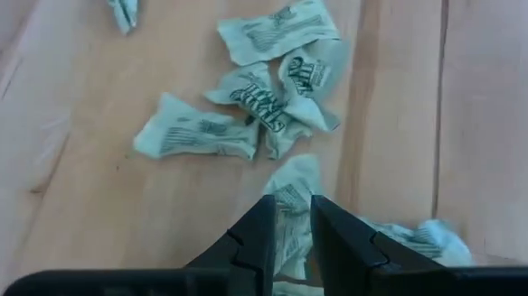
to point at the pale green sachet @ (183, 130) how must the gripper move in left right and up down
Left: 0.051 meters, up: 0.021 meters.

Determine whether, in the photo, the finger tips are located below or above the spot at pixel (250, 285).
Above.

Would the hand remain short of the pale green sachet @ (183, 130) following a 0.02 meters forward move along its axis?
Yes.

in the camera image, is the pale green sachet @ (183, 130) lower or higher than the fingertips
Higher.

